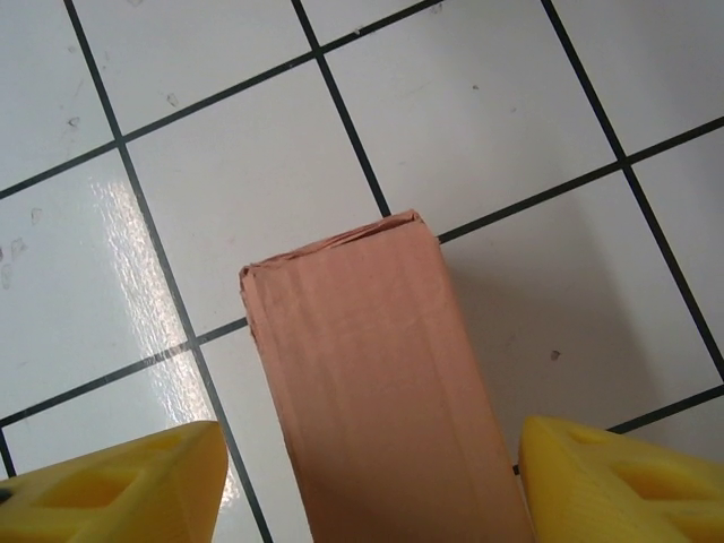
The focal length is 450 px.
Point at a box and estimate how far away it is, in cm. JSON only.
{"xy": [396, 447], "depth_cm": 8.6}
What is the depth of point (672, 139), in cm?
18.5
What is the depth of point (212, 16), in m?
0.21
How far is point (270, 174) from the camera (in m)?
0.20
